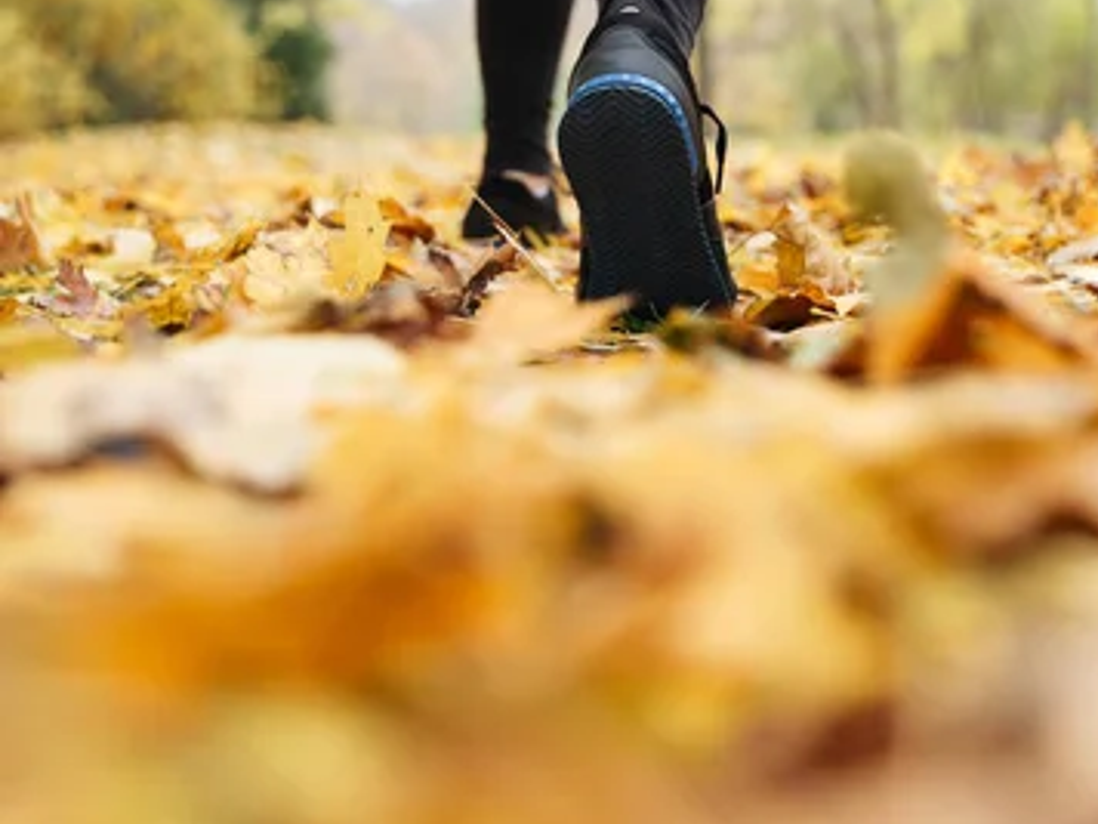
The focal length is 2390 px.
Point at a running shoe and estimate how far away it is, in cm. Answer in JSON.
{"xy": [643, 174], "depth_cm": 184.4}
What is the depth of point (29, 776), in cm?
102.2
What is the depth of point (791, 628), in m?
1.050
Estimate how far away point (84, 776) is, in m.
1.017
